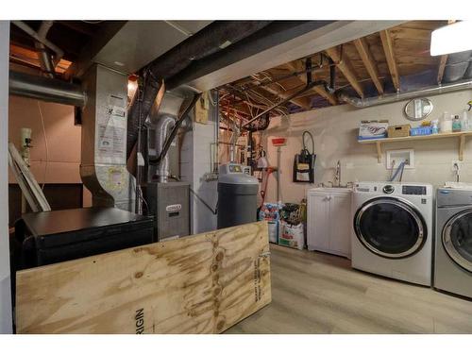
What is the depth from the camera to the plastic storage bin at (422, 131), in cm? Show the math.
Edges: (410, 131), (432, 130)
Physical size across the line of sight ~ 26.4 cm
Apparent size = sqrt((432 - 410)**2 + (131 - 130)**2) = 22 px
Focal length ~ 210 px
Distance = focal length * physical size / apparent size = 210 * 26.4 / 22 = 252.0 cm
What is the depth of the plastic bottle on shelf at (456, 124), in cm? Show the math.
Edges: (456, 114), (456, 131)
Physical size across the line of sight ~ 18.7 cm
Apparent size = 131 - 114 = 17 px
Distance = focal length * physical size / apparent size = 210 * 18.7 / 17 = 231.0 cm
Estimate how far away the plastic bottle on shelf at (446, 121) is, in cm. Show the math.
Edges: (445, 111), (445, 133)
Physical size across the line of sight ~ 24.3 cm
Apparent size = 133 - 111 = 22 px
Distance = focal length * physical size / apparent size = 210 * 24.3 / 22 = 232.0 cm
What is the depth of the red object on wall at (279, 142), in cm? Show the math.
Edges: (271, 142), (286, 141)
Physical size across the line of sight ~ 28.1 cm
Apparent size = sqrt((286 - 271)**2 + (142 - 141)**2) = 15 px
Distance = focal length * physical size / apparent size = 210 * 28.1 / 15 = 393.4 cm
